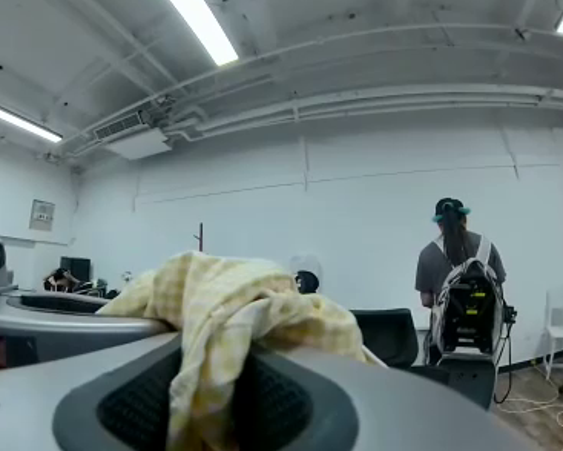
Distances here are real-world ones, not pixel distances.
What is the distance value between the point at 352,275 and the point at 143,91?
130.22 inches

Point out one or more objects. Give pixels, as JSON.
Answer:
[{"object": "backpack", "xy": [468, 283]}]

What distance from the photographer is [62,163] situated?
295.9cm

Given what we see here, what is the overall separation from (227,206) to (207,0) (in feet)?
6.827

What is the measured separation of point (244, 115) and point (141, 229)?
7.084ft

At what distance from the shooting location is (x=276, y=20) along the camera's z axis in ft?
6.618

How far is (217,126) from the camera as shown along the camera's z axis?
7.829 feet

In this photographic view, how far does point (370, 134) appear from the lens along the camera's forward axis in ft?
8.387

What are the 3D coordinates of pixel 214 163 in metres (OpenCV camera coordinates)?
(-0.861, -0.821, 2.873)

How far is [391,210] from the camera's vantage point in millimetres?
2385

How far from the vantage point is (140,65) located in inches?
77.00

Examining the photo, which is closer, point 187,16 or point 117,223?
point 187,16

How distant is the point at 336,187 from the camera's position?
2530 mm

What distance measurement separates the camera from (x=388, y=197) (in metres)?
2.414

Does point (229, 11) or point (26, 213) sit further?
point (26, 213)

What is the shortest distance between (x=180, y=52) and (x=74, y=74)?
137.3 cm

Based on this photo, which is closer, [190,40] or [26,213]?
[190,40]

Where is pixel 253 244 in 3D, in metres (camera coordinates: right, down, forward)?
(-0.302, 0.217, 2.593)
